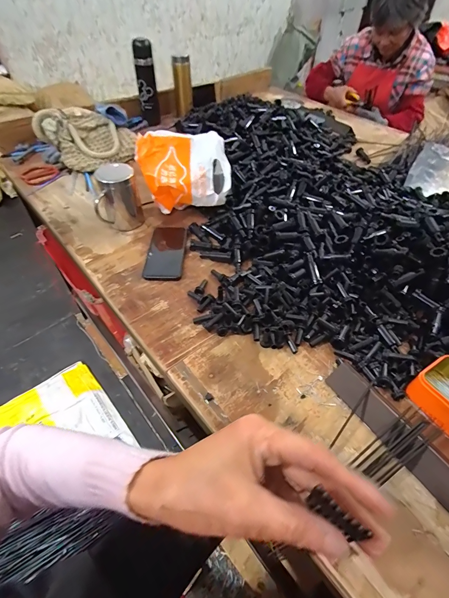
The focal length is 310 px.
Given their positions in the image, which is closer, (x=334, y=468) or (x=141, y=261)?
(x=334, y=468)

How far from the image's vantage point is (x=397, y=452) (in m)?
0.371

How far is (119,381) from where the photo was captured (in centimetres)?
120.7

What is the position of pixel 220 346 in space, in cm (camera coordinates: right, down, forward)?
(-0.6, 7.7, 49.5)

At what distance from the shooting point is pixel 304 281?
1.803 feet

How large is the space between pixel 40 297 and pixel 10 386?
0.435 m

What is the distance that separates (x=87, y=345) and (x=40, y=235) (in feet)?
1.917

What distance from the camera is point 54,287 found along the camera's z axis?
147.6 centimetres

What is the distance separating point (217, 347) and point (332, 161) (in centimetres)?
61.7

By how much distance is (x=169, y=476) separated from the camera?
0.206m

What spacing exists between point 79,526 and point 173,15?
108.38 inches

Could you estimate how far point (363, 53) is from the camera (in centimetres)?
123.3

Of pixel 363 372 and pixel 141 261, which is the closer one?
pixel 363 372

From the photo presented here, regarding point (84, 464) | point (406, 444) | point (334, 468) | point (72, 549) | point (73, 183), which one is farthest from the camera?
point (73, 183)

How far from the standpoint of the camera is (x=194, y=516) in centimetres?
18.8

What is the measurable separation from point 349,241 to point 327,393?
11.59 inches

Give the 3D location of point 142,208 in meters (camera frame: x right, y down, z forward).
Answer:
(-0.193, -0.214, 0.720)

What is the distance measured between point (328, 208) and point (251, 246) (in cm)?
19.5

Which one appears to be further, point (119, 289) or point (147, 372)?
point (147, 372)

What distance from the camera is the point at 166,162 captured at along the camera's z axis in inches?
25.61

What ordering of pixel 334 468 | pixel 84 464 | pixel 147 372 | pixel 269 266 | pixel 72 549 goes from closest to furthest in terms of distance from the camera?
1. pixel 334 468
2. pixel 84 464
3. pixel 72 549
4. pixel 269 266
5. pixel 147 372

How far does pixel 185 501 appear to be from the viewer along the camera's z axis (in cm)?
19.0

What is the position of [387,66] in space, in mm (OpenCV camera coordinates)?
(652, -930, 1220)
